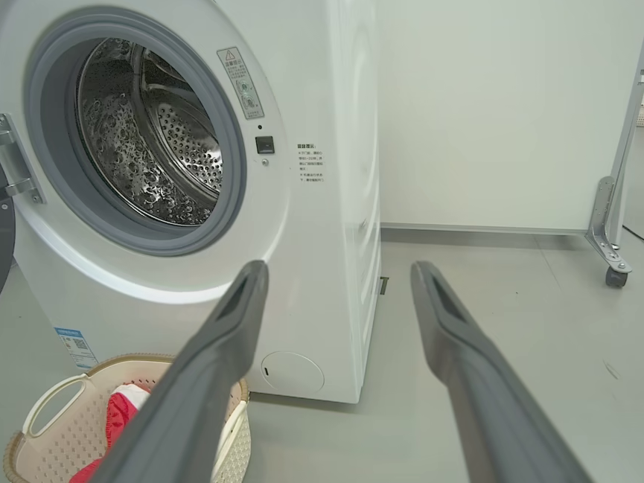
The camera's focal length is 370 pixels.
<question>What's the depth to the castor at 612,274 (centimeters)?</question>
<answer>About 85.2cm from the camera.</answer>
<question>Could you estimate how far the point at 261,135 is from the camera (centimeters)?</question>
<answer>Roughly 42.8cm.</answer>
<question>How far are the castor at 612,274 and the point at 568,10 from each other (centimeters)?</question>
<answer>That's roughly 59.8cm.</answer>
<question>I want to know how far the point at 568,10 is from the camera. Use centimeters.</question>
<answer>It's about 72.9cm away.</answer>
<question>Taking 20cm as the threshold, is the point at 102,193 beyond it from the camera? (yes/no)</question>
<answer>yes</answer>
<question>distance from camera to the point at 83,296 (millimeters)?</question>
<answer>The camera is 604mm from the point at 83,296.</answer>
